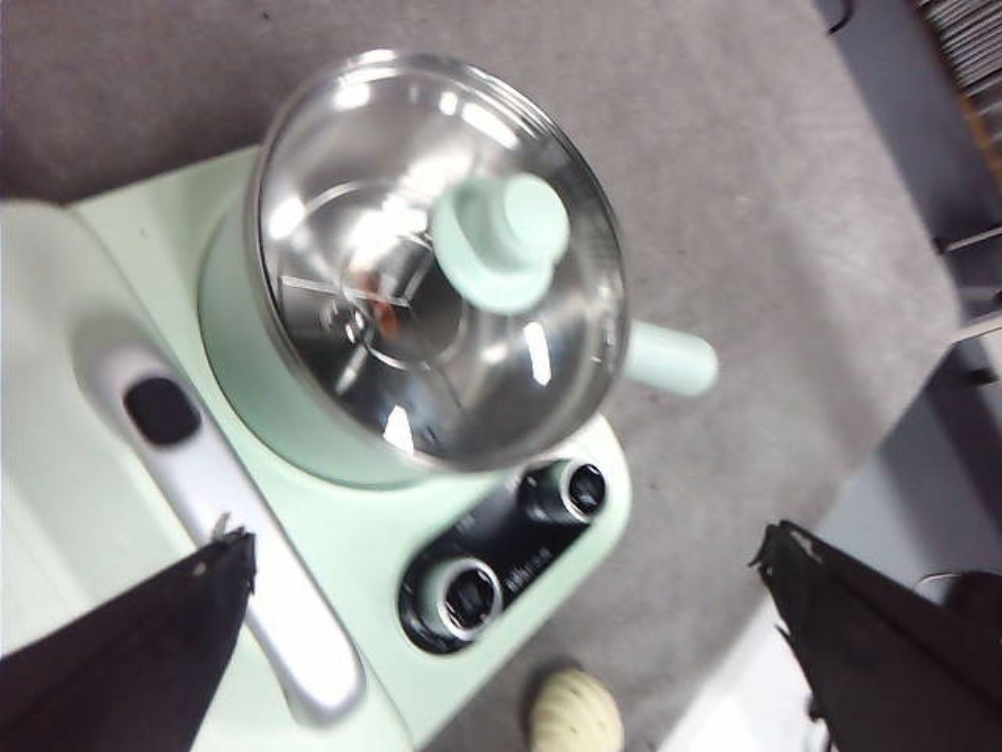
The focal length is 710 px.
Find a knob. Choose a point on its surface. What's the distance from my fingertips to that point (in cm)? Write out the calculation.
Where the fingertips would meet: at (518, 547), depth ≈ 12.3 cm
Knob: at (561, 492), depth ≈ 35.3 cm
Ahead = object depth − fingertip depth = 35.3 − 12.3 = 23.0 cm
Right of the fingertips ≈ 2.3 cm
Down from the fingertips ≈ 2.8 cm
Total distance = √(ahead² + right² + down²) = √(23.0² + 2.3² + 2.8²) = 23.3 cm
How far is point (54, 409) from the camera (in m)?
0.231
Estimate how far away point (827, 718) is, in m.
0.104
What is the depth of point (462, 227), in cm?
23.6
